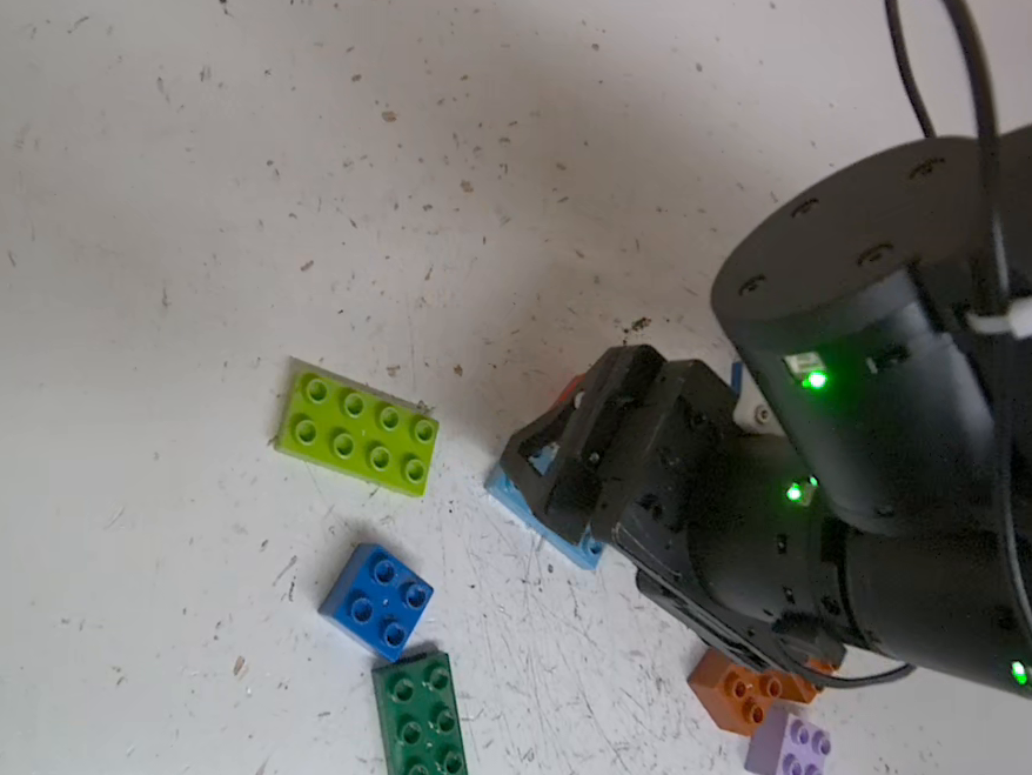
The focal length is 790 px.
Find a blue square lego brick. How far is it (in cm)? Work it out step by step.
Position in the image: (374, 602)
Edge pixels: (340, 576), (416, 625)
Size in the image = √((416 − 340)² + (625 − 576)²) = 90 px
True size ≈ 3.6 cm
Distance = focal length × true size ÷ size in the image = 790 × 3.6 ÷ 90 = 31.6 cm
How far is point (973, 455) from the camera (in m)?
0.16
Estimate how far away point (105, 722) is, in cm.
27.5
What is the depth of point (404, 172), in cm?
34.9
